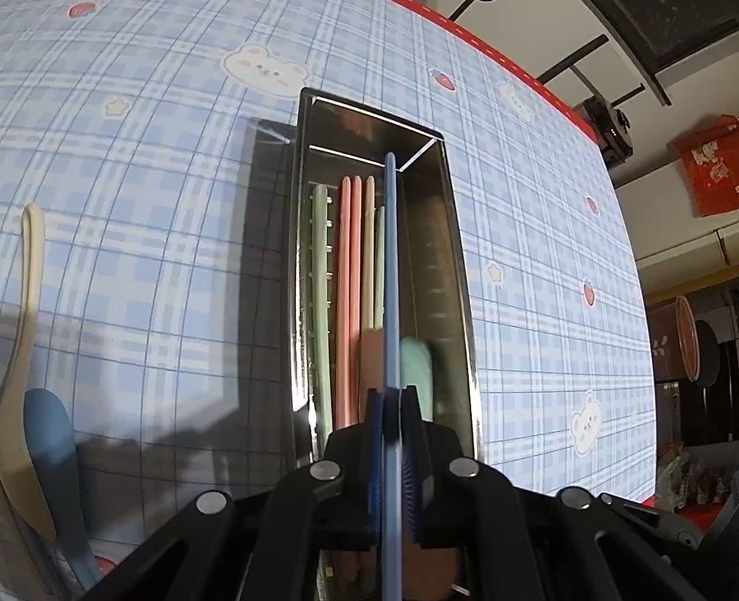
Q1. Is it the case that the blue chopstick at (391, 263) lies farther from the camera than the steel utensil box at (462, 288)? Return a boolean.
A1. false

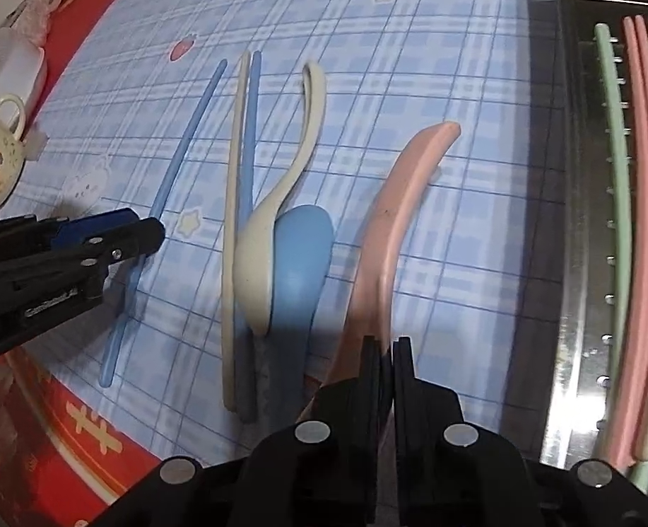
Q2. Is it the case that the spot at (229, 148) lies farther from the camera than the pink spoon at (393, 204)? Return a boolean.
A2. true

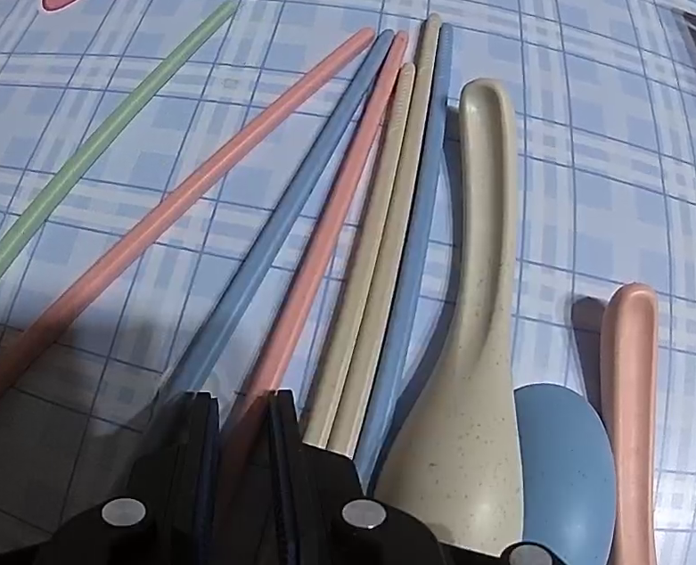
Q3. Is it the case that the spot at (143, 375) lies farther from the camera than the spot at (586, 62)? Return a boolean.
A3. false

